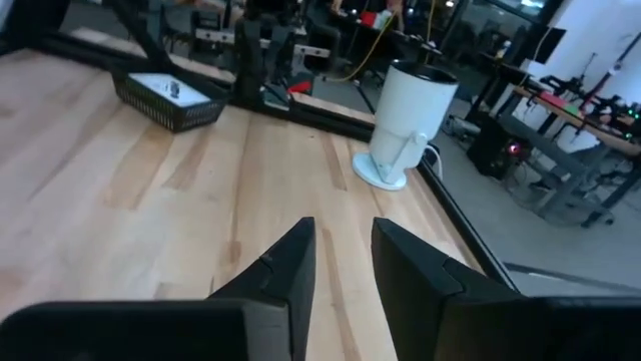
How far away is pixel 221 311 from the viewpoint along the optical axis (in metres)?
0.035

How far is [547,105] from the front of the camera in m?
3.112

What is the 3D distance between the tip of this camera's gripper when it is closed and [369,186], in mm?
441

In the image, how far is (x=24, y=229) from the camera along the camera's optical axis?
0.905 ft

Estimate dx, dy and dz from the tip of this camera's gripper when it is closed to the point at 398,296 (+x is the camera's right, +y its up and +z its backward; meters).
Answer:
(0.010, -0.012, 0.025)

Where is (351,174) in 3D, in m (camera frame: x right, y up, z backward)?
(0.053, 0.006, -0.553)

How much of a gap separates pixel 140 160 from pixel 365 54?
3.995 meters

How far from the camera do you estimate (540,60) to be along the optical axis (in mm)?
3489

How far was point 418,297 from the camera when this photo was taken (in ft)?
0.235

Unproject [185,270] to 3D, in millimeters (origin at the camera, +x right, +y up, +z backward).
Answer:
(-123, -84, -298)

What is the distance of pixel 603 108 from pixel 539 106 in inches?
21.34

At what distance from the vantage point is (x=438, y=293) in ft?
0.206

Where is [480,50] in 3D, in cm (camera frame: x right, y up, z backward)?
(232.1, 184.3, -467.3)

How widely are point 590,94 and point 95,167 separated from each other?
4313 mm

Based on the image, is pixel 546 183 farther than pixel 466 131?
No

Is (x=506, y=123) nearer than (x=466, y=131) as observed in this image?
Yes

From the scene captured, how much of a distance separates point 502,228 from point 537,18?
12.590 ft

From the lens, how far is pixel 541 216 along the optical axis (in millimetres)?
2919

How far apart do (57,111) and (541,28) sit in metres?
4.364

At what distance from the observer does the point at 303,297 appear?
0.073 m

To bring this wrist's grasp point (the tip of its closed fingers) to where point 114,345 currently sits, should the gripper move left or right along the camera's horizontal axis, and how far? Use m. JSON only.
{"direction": "left", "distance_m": 0.032}

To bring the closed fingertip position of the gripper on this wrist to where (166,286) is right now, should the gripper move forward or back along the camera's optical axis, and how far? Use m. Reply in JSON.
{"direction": "forward", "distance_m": 0.169}

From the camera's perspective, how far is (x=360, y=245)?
1.350ft

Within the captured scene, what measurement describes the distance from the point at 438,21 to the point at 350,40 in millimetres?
1585

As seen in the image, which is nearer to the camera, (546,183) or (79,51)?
(79,51)

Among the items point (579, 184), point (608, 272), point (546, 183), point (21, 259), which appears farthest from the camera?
point (546, 183)

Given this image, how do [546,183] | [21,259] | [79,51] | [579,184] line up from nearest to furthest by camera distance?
[21,259] → [79,51] → [579,184] → [546,183]
